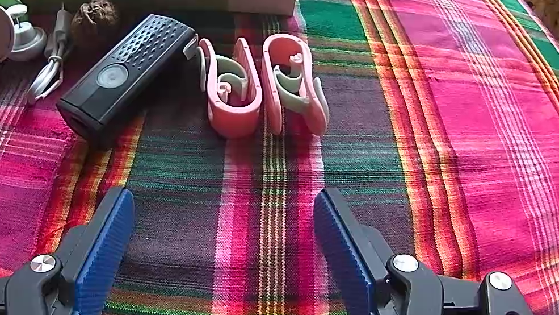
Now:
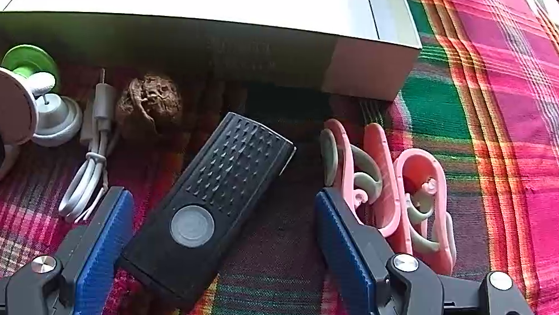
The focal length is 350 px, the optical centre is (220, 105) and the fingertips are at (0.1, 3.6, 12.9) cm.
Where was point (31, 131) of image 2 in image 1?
[9, 48]
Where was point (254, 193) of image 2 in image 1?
[160, 56]
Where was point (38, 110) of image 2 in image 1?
[15, 30]
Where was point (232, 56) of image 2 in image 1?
out of view
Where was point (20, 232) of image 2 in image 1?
out of view
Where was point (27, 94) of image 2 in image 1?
[7, 17]
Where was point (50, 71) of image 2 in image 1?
[24, 8]
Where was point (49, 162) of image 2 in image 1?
[19, 75]
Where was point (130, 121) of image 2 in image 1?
[80, 30]
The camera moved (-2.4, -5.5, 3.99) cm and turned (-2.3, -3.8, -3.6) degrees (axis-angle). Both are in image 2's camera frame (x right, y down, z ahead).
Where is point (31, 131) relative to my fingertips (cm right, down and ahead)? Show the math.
In image 1: (9, 48)
Lens distortion: too large to triangulate
Estimated depth ≈ 11.7 cm
Right of the camera ≈ -7.1 cm
Down from the camera ≈ 1.0 cm
Offset = (right, down, depth) - fingertips = (-7.1, 1.0, 11.7) - (0.1, 3.6, 12.9) = (-7.2, -2.6, -1.2) cm
Would the fingertips close on that exact spot? no
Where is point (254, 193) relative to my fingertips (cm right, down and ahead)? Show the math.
In image 1: (160, 56)
Lens distortion: small
Without the rotation = (160, 56) rotated by (2.3, 3.8, 3.6) degrees = (187, 39)
Shift in y = 39 - 193 = -154 px
Pixels from centre = 39 - 105 = -66 px
Depth = (focal length × move down - pixels from centre × move ahead) / shift = (350 × (-5.5) - (-66) × 3.99) / (-154) = (-1925 - (-263.34)) / (-154) = -1661.66 / (-154) = 10.8 cm
Right of the camera = (x - centre x) × depth / focal length = (254 - 220) × 10.8 / 350 = 1.0 cm
Down from the camera = (y - centre y) × depth / focal length = (193 - 105) × 10.8 / 350 = 2.7 cm
Offset = (right, down, depth) - fingertips = (1.0, 2.7, 10.8) - (0.1, 3.6, 12.9) = (0.9, -0.9, -2.1) cm
Would the fingertips close on that exact spot? maybe
